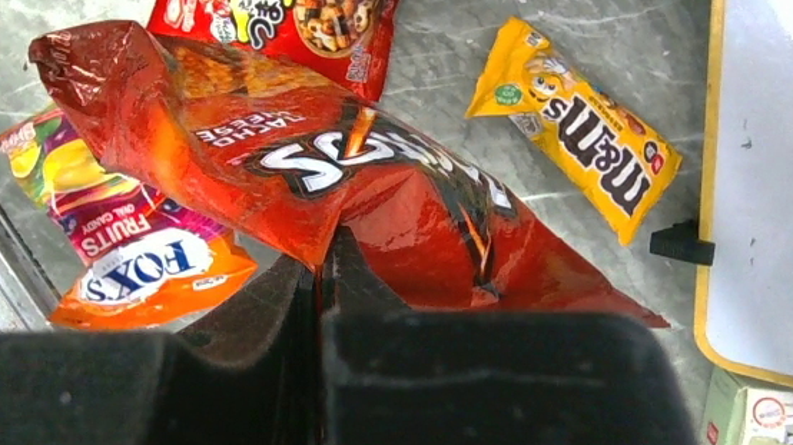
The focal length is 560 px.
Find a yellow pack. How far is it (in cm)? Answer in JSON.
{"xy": [607, 150], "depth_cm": 30.2}
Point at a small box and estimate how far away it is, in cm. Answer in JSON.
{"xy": [750, 415], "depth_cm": 31.6}
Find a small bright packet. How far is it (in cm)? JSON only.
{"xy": [162, 262], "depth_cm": 34.2}
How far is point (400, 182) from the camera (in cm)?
15.1
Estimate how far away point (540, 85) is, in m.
0.30
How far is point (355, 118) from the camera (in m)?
0.18
